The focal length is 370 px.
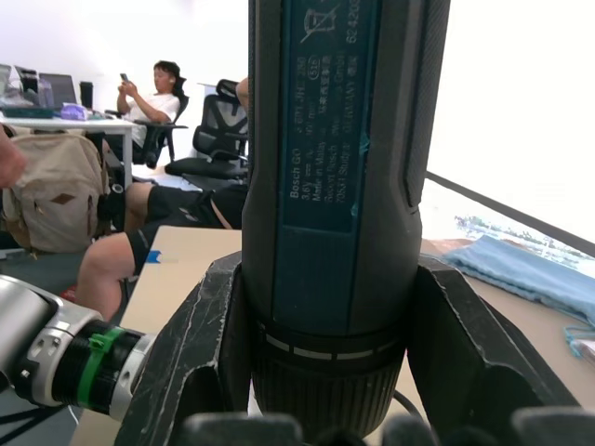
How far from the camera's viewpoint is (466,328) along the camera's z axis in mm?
60

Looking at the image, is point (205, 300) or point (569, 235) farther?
point (569, 235)

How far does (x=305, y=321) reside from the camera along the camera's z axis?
7.1cm

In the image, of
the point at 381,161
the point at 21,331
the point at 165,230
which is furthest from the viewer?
the point at 165,230

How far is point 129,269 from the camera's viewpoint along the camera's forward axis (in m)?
1.095

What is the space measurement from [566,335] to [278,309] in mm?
585

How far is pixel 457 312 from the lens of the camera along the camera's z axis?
0.063 metres

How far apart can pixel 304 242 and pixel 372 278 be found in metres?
0.014

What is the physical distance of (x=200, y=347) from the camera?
0.059 m

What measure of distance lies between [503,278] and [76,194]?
3.871ft

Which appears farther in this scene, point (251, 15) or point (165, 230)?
point (165, 230)

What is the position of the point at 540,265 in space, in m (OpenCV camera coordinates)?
(0.447, 0.076, 0.680)

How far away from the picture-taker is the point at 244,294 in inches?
3.11

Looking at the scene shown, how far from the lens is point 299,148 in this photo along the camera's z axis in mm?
63

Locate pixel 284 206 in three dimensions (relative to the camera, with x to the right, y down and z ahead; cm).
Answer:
(-0.3, -0.3, 6.6)

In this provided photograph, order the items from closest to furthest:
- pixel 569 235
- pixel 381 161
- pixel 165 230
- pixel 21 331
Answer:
1. pixel 381 161
2. pixel 21 331
3. pixel 165 230
4. pixel 569 235

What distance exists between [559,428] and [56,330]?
28.5 centimetres

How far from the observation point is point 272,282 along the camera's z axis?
0.071 m

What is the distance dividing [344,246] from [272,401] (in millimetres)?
44

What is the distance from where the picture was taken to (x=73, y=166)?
1.133 m

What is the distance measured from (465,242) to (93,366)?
2.473ft

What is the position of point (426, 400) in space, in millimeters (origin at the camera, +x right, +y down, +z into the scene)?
(26, 36, 75)
